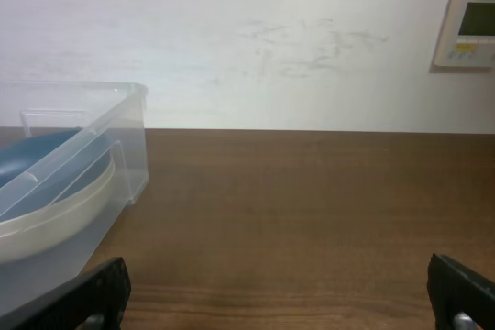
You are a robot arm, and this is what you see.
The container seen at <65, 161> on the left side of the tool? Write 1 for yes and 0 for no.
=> 1
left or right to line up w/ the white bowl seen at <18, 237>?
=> left
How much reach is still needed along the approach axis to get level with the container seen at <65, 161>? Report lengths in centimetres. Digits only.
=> 14.1
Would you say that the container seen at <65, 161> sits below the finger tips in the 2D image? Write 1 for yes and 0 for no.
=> 0
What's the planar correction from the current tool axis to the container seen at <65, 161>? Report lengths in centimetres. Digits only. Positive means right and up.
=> -16.5, -2.5
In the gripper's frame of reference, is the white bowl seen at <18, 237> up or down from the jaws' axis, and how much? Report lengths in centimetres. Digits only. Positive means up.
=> -5.9
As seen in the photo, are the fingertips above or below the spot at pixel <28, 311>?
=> above
